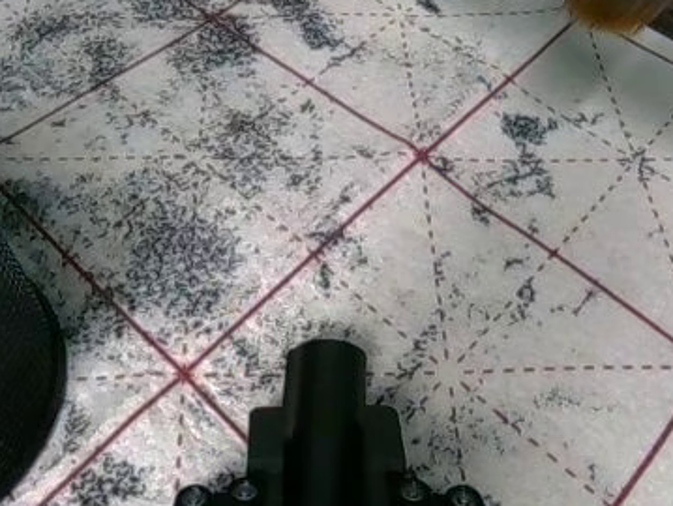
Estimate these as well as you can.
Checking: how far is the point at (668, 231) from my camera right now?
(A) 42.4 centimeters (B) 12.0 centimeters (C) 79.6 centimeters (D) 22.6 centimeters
(D)

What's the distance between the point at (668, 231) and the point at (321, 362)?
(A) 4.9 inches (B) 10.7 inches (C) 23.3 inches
(A)

